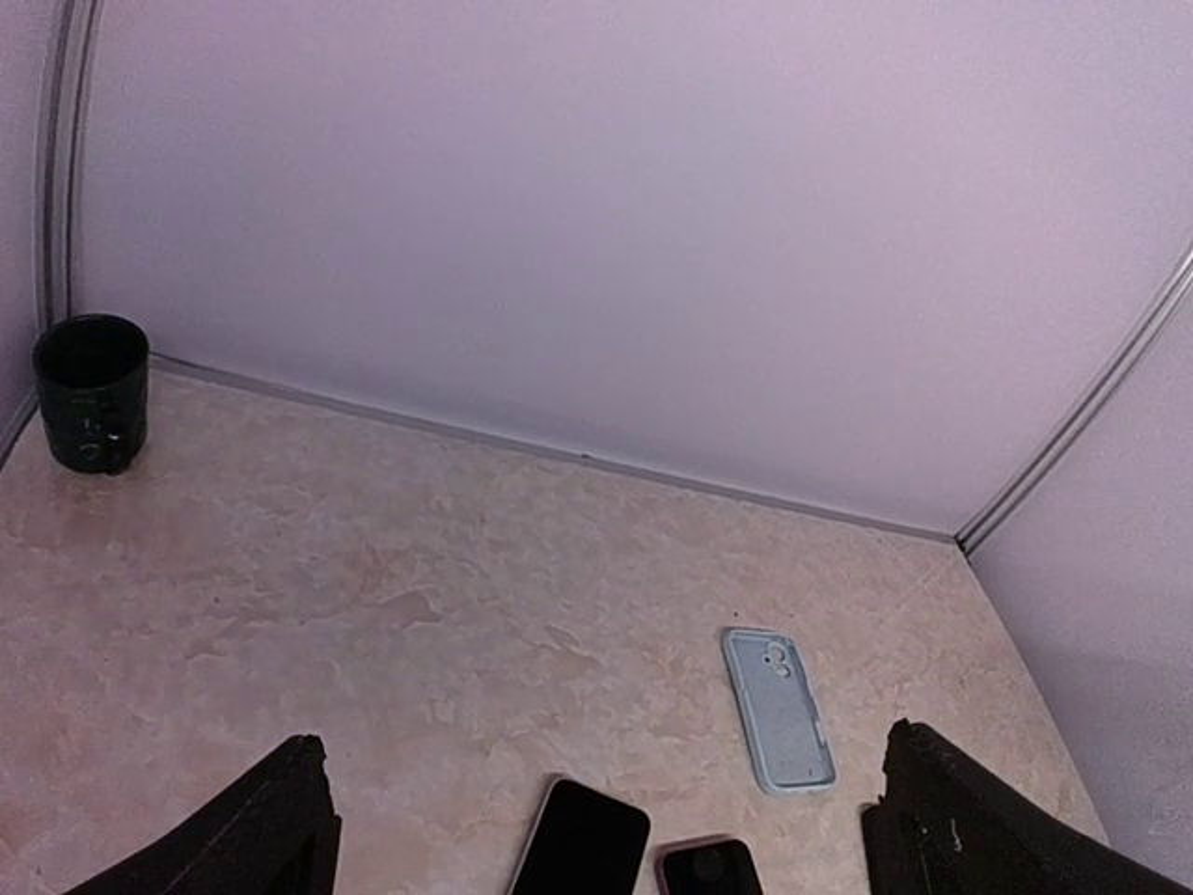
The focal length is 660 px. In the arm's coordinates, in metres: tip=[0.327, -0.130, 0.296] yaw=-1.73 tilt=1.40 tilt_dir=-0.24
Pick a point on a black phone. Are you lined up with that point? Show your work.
Black phone: pixel (586, 847)
Spot straight below the gripper: below the image
Gap right in the image ≈ 0.119 m
Gap up in the image ≈ 0.087 m
Image right, in the arm's axes = (cos(yaw), sin(yaw)) = (cos(-1.73), sin(-1.73)) = (-0.159, -0.987)
Image up, in the arm's axes = (-sin(yaw), cos(yaw)) = (0.987, -0.159)
Move = gap right × image right + gap up × image up = 0.119 × (-0.159, -0.987) + 0.087 × (0.987, -0.159) = (0.067, -0.131) m
New position = tip + move = (0.327, -0.130) + (0.067, -0.131) = (0.394, -0.261) m
Length of the move = √(0.067² + (-0.131)²) = 0.147 m
Lined up (within 0.02 m)? 0.147 ≥ 0.02, so no
